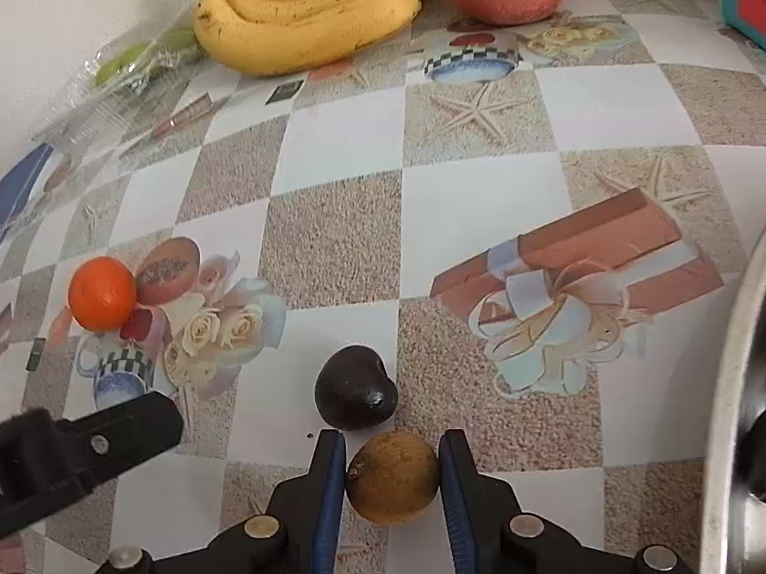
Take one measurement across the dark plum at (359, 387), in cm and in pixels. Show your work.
True size ≈ 2.5 cm
Edge pixels: (318, 409), (386, 373)
Apparent size = √((386 - 318)² + (409 - 373)²) = 77 px
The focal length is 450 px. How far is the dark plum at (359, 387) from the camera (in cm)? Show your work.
Depth = focal length × true size / apparent size = 450 × 2.5 / 77 = 14.6 cm
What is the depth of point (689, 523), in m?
0.10
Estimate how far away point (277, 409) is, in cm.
15.8
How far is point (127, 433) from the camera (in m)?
0.10
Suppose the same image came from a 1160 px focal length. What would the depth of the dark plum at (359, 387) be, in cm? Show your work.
Depth = focal length × true size / apparent size = 1160 × 2.5 / 77 = 37.7 cm
